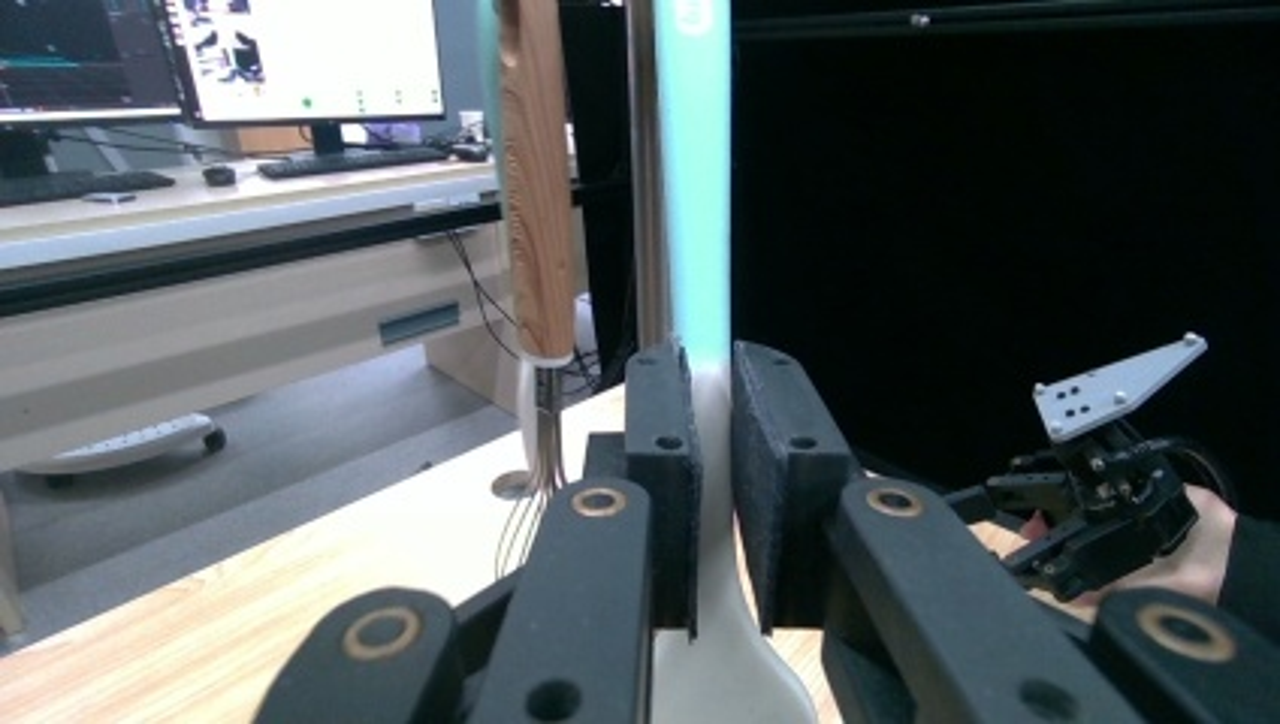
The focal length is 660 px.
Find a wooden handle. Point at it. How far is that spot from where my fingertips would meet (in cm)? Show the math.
Where the fingertips would meet: pixel (700, 399), depth ≈ 11.2 cm
Wooden handle: pixel (529, 64), depth ≈ 17.8 cm
Forward = object depth − fingertip depth = 17.8 − 11.2 = 6.6 cm
Right of the fingertips ≈ -4.0 cm
Down from the fingertips ≈ -8.7 cm
Total distance = √(forward² + right² + down²) = √(6.6² + (-4.0)² + (-8.7)²) = 11.6 cm
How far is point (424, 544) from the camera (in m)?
0.54
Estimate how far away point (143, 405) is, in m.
1.26
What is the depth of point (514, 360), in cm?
180.8
